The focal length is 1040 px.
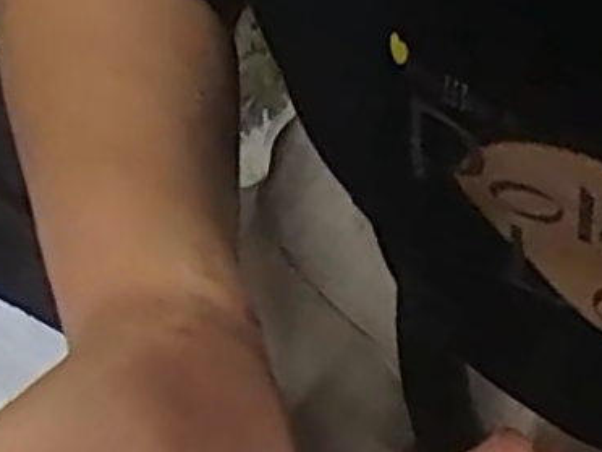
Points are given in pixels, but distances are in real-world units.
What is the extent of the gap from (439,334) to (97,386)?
214 millimetres

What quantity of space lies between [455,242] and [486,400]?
0.060 meters

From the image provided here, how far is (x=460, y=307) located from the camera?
14.95 inches

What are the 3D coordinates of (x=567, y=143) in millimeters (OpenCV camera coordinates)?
(55, -17, 218)

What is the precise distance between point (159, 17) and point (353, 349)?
0.159 metres

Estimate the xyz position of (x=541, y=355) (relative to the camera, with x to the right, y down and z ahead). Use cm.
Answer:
(8.7, 4.7, 37.8)

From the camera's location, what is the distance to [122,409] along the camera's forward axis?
0.184m

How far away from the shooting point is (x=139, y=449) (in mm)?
181

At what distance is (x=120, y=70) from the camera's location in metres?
0.312

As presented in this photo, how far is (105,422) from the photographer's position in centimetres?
18.1

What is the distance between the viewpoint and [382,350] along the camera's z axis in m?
0.419

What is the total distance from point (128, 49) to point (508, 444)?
179 millimetres

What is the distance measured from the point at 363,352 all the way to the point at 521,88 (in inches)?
8.50

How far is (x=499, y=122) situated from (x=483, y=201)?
0.115 feet

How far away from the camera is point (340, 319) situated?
0.426 m

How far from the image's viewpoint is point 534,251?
10.59 inches

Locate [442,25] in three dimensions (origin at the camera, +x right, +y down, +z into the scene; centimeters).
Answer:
(3.0, -4.3, 22.6)

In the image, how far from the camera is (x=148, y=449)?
0.594 feet
